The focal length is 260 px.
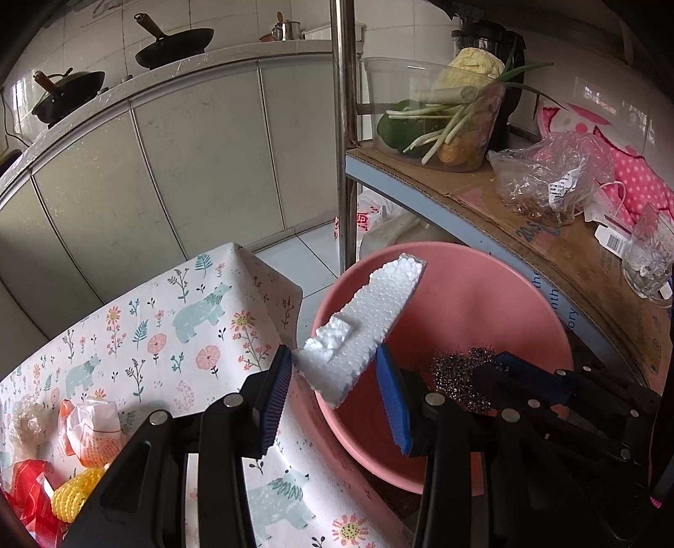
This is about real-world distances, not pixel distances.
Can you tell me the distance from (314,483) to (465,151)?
0.397 meters

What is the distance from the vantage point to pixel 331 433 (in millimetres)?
153

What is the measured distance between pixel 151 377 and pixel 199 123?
72.4 centimetres

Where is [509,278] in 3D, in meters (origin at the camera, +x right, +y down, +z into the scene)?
(0.175, -0.009, 0.219)

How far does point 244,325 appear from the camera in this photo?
0.194m

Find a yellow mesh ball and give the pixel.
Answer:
[76,493]

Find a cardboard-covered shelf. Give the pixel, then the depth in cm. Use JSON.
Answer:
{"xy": [527, 236], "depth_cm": 20.9}

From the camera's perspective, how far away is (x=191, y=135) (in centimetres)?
58.0

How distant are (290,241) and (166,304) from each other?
860 millimetres

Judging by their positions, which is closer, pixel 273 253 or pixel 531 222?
pixel 531 222

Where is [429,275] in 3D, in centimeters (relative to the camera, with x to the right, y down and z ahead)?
(10.2, -1.3, 26.5)

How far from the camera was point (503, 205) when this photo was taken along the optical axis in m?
0.250

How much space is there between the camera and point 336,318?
126 millimetres

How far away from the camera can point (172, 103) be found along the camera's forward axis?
484mm

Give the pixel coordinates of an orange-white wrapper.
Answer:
[93, 430]

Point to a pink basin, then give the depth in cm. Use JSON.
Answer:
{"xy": [485, 304], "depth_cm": 25.2}

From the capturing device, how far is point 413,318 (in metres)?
0.308

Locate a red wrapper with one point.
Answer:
(25,493)

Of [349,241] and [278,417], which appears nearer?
[278,417]

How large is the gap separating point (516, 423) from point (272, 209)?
3.152ft

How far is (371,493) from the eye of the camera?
123 mm

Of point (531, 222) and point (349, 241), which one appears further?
point (349, 241)

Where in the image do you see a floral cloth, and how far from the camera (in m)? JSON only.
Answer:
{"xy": [169, 329], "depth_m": 0.200}
